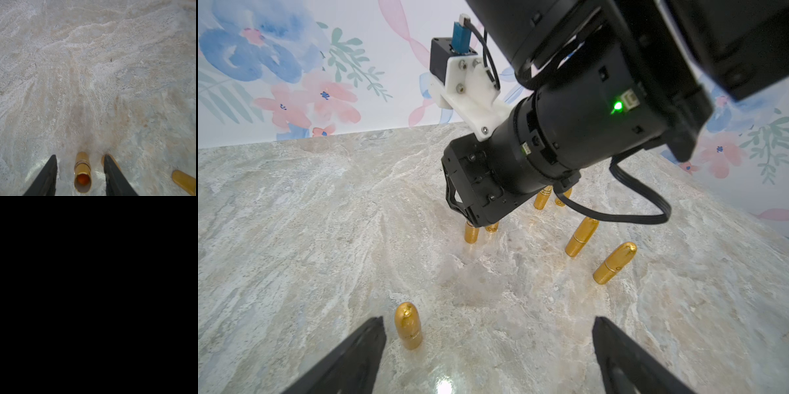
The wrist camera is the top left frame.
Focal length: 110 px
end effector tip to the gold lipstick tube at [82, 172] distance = 0.6 inches
